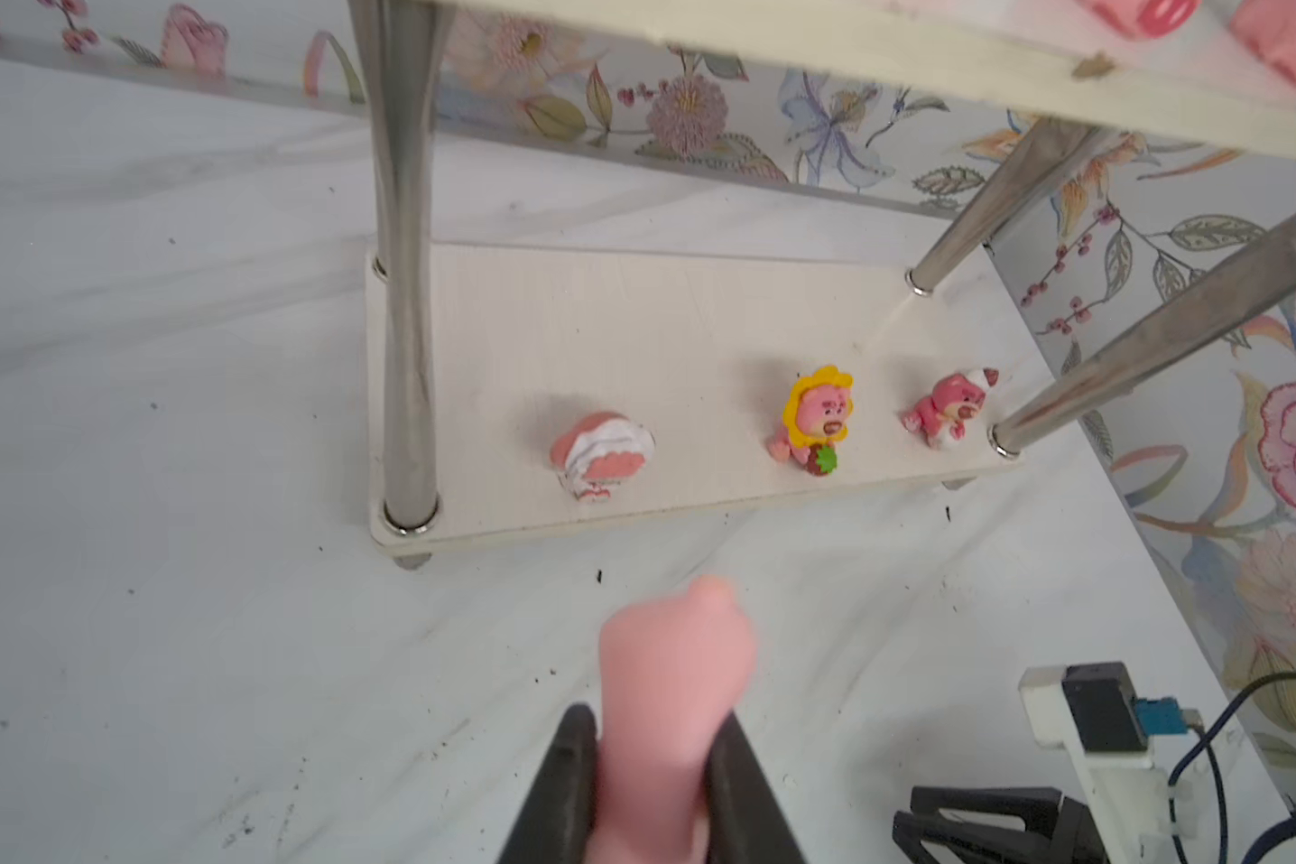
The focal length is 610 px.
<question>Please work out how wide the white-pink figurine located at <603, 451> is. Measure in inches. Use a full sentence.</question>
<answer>From the image, the width of the white-pink figurine located at <603, 451> is estimated at 2.0 in.</answer>
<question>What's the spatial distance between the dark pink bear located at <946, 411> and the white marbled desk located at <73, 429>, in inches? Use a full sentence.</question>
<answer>Measured point to point, the dark pink bear located at <946, 411> and the white marbled desk located at <73, 429> are 22.2 in apart.</answer>
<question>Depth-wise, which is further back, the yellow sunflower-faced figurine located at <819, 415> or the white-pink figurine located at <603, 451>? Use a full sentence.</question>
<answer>Of the pair the yellow sunflower-faced figurine located at <819, 415> and the white-pink figurine located at <603, 451>, the one farther out is the yellow sunflower-faced figurine.</answer>
